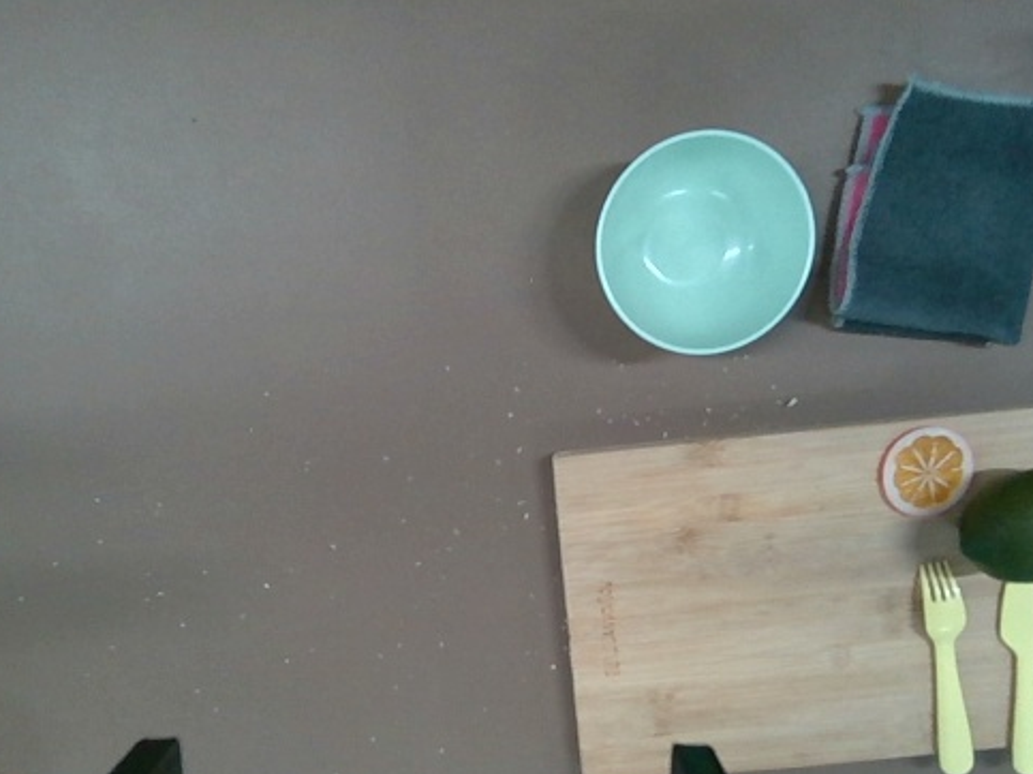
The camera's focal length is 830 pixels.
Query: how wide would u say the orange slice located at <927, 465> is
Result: Around 5.8 cm across.
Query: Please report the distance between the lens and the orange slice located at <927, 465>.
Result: Maybe 51.4 cm.
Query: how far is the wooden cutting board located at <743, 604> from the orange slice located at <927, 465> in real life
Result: About 14.3 cm.
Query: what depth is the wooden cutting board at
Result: That's 54.0 cm.
